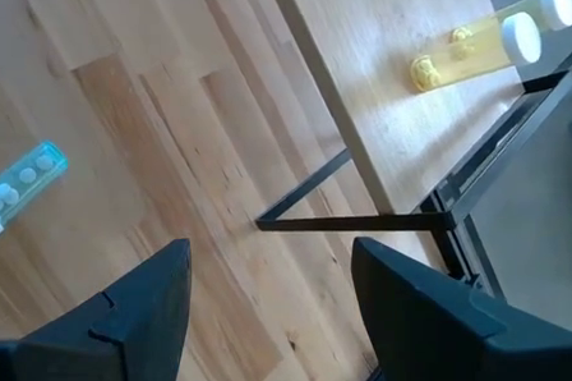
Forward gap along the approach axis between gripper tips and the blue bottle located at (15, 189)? 147 millimetres
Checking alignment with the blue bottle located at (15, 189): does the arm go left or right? Left
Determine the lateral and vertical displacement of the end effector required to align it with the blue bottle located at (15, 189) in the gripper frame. Left by 153 millimetres and down by 40 millimetres
